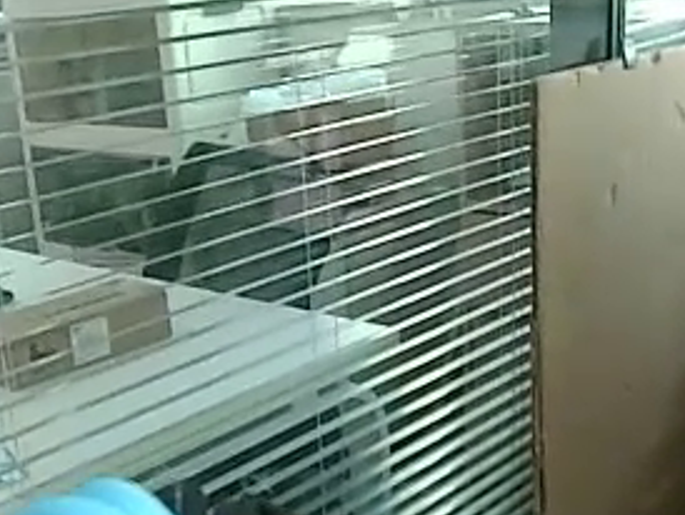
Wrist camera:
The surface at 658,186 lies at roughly 1.20 metres from the camera.
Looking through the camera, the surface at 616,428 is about 1.19 metres away.
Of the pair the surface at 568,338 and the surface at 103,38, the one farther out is the surface at 568,338.
